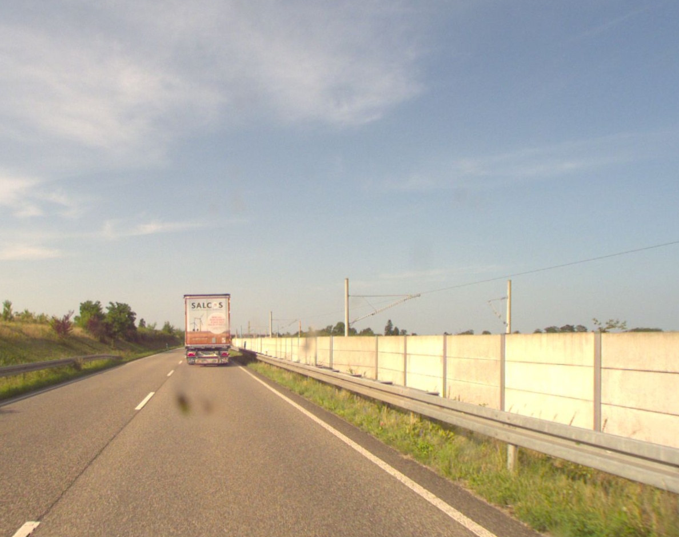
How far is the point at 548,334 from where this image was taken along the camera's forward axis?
2061 cm

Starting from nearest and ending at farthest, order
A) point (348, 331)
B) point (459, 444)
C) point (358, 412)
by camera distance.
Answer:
point (459, 444) → point (358, 412) → point (348, 331)

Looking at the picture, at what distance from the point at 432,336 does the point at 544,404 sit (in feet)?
30.0

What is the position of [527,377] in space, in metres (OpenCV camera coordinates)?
(6.26, 3.87, 21.50)

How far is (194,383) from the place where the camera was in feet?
62.4

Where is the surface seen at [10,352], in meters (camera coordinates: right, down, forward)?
(-17.74, 4.29, 26.55)

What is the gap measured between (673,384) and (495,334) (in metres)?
8.18

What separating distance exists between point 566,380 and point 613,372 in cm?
198

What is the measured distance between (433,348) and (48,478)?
25.1m

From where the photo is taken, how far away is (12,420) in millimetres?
9456

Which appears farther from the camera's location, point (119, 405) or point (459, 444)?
point (119, 405)

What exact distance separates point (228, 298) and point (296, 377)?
12.4m

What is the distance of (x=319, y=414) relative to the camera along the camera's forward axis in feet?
36.1

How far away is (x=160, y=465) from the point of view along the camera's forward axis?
626 cm

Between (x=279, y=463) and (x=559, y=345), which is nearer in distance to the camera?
(x=279, y=463)

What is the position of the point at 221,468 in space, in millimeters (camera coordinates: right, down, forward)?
(-1391, 2309, 6230)

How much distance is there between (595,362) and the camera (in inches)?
724

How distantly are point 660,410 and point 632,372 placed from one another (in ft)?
4.03

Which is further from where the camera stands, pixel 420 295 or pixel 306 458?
pixel 420 295

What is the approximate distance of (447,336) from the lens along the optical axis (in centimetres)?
2769

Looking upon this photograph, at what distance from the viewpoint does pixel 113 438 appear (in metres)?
7.84

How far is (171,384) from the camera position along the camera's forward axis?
61.1 ft

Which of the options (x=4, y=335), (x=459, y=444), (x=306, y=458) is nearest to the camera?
(x=306, y=458)
